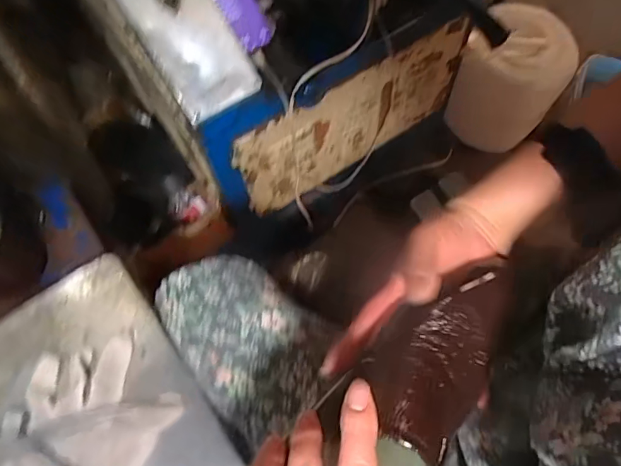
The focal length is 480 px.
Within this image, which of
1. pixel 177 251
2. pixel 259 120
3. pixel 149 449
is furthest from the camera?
pixel 177 251

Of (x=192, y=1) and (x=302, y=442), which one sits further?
(x=192, y=1)

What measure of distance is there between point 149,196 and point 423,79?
659 mm

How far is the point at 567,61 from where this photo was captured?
1.25 meters

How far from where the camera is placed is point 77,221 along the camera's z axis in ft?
2.13

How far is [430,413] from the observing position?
11.08 inches

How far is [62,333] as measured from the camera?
1.678ft

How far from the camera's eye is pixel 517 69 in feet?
4.10

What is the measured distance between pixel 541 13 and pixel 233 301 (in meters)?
1.22

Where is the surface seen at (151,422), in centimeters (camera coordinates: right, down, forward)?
(-14.7, 17.7, 46.9)

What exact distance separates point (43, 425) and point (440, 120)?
1267 mm

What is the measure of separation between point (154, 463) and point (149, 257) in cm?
63.0

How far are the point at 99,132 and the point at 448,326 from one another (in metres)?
0.91

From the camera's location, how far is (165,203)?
106.6cm

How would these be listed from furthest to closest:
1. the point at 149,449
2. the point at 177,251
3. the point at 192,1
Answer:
the point at 177,251, the point at 192,1, the point at 149,449

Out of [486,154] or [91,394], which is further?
[486,154]

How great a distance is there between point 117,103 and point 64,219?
47.1 cm

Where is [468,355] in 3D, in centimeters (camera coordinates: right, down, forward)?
(10.9, 8.5, 32.5)

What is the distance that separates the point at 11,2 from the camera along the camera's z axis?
1.33m

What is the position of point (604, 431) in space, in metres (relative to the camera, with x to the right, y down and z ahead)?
(0.135, 0.091, 0.212)

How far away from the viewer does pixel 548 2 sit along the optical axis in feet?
5.89

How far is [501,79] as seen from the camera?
4.189 feet
